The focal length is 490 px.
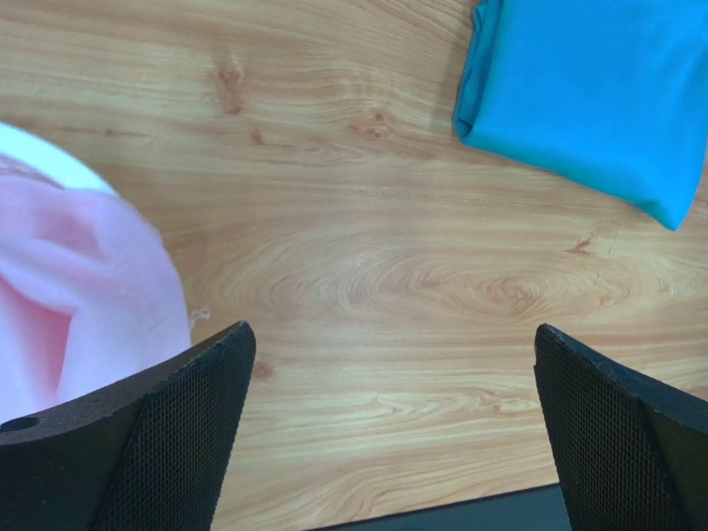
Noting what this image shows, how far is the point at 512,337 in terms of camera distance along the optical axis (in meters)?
0.369

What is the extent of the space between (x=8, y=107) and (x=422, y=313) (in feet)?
0.856

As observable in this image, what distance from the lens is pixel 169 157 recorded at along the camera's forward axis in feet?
0.924

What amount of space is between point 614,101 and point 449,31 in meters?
0.126

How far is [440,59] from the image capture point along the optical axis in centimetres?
32.3

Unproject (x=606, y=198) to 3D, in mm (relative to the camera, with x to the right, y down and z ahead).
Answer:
(206, -55, 382)

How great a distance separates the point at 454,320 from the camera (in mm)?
351

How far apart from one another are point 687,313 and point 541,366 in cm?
38.8

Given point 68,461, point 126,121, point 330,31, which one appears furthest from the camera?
point 330,31

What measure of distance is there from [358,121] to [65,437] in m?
0.272

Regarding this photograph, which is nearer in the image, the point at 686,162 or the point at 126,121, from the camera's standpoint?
the point at 126,121

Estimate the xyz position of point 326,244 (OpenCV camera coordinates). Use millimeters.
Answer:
(-17, -14, 315)

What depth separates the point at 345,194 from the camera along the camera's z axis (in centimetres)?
31.5

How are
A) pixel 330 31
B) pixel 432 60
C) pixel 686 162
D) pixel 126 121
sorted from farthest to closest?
pixel 686 162 > pixel 432 60 > pixel 330 31 > pixel 126 121

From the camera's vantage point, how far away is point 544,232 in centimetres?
36.6

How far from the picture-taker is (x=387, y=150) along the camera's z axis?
320 mm

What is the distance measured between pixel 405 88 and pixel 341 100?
4.5 cm

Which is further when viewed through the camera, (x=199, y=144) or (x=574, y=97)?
(x=574, y=97)

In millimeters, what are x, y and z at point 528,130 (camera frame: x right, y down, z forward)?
(113, -87, 308)

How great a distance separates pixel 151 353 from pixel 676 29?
1.367 feet

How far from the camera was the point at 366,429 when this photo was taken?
34.0 centimetres

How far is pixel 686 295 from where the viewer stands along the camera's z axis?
425 mm

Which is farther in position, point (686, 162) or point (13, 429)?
point (686, 162)
